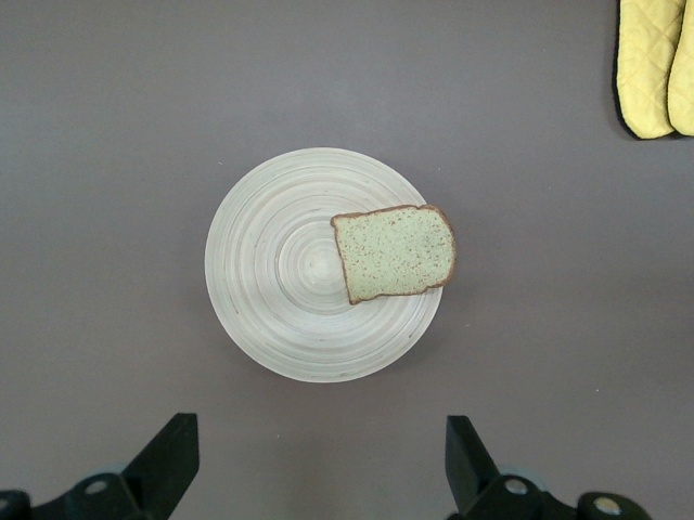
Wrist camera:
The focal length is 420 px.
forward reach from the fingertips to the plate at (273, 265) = 38.8 centimetres
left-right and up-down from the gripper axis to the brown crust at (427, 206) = right 9.9 centimetres; up 10.1 centimetres
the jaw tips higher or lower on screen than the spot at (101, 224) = lower
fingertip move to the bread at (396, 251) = right 6.5 centimetres; up 4.7 centimetres; forward 35.0 centimetres
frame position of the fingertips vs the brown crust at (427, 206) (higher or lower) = lower
